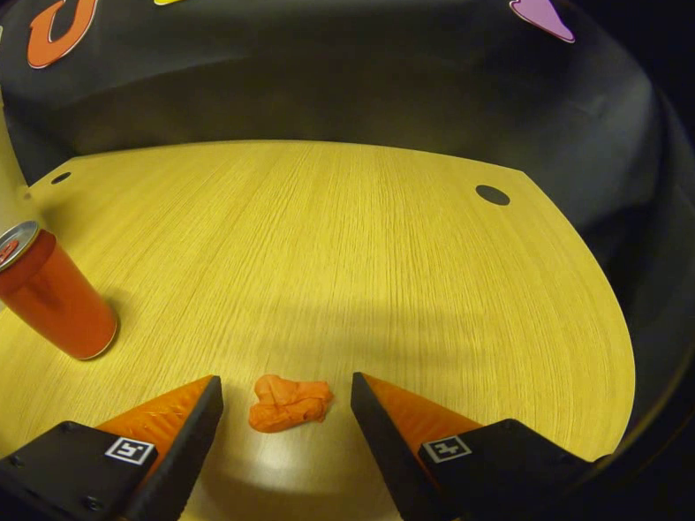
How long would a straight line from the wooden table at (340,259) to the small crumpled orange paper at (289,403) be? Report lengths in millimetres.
148
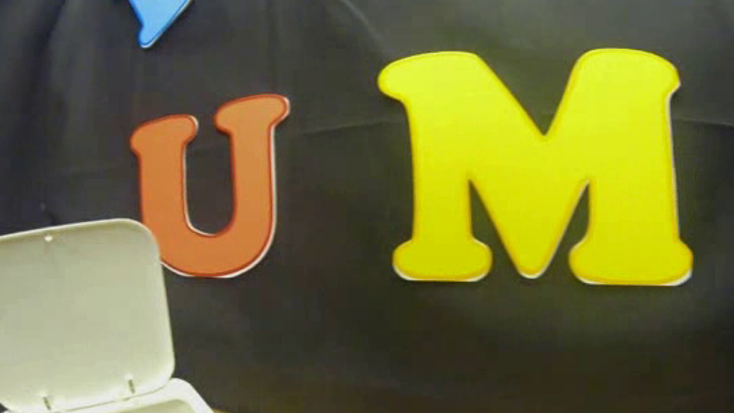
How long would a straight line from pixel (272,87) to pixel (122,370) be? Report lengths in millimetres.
463
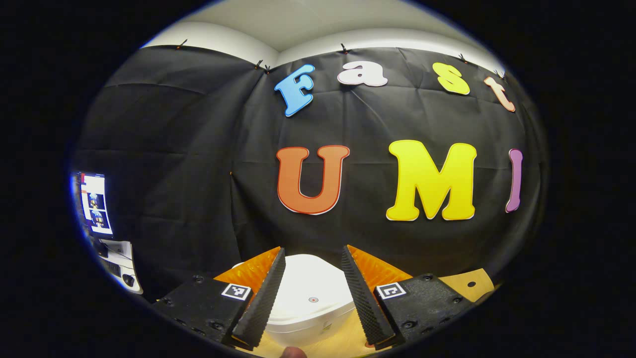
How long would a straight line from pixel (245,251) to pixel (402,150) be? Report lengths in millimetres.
905
